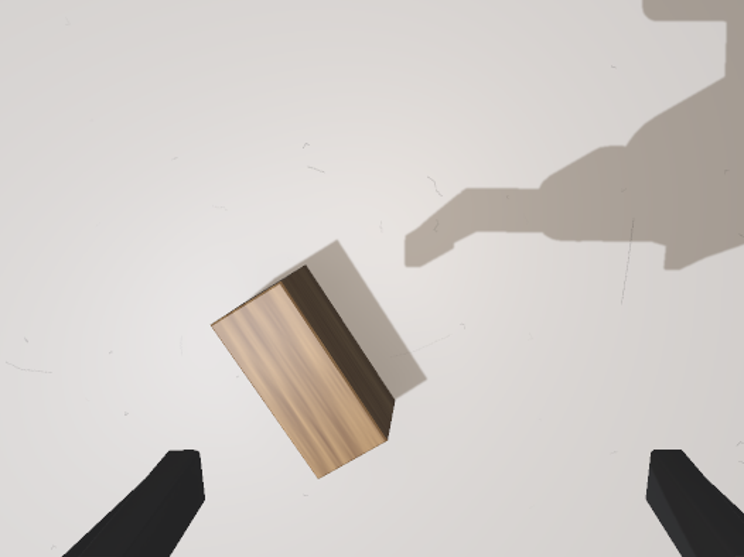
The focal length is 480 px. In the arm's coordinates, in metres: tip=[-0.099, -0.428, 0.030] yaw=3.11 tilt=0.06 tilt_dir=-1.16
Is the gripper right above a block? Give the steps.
Block: at (309, 372)
Where the gripper would land: (431, 326)
Offset right in the image ≈ -0.048 m
Offset up in the image ≈ -0.007 m
Image right, in the arm's axes = (cos(yaw), sin(yaw)) = (cos(3.11), sin(3.11)) = (-1.000, 0.032)
Image up, in the arm's axes = (-sin(yaw), cos(yaw)) = (-0.032, -1.000)
Move = offset right × image right + offset up × image up = -0.048 × (-1.000, 0.032) + (-0.007) × (-0.032, -1.000) = (0.048, 0.005) m
Target = tip + move = (-0.099, -0.428) + (0.048, 0.005) = (-0.051, -0.423) m
Distance to move = √(0.048² + 0.005²) = 0.048 m
Lined up (within 0.02 m)? 0.048 ≥ 0.02, so no
